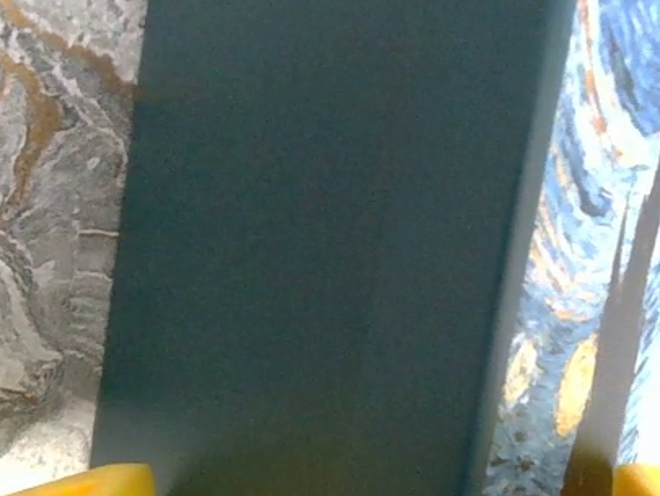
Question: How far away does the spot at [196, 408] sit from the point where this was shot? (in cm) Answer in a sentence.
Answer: From the viewpoint of this photo, the spot at [196, 408] is 8.9 cm away.

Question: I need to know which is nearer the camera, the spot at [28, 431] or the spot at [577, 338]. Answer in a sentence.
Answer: Out of the spot at [28, 431] and the spot at [577, 338], closest to the camera is the spot at [577, 338].

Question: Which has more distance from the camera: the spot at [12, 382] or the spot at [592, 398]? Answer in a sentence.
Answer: Of the spot at [592, 398] and the spot at [12, 382], the more distant from the viewpoint is the spot at [12, 382].

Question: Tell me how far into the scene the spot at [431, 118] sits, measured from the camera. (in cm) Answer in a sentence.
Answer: The picture puts the spot at [431, 118] at a depth of 6.2 cm.

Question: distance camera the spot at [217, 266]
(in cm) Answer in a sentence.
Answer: The depth of the spot at [217, 266] is 8.7 cm.

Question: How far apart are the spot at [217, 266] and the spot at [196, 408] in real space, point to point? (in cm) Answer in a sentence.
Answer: The straight-line distance between the spot at [217, 266] and the spot at [196, 408] is 2.0 cm.

